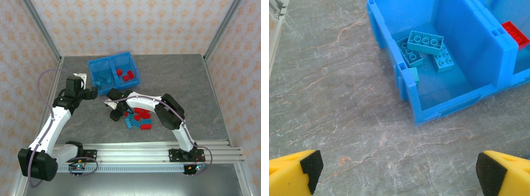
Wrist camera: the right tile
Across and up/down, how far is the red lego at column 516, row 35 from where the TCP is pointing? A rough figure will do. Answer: Right: 242 millimeters and up: 46 millimeters.
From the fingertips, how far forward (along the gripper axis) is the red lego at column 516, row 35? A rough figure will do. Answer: 289 millimeters.
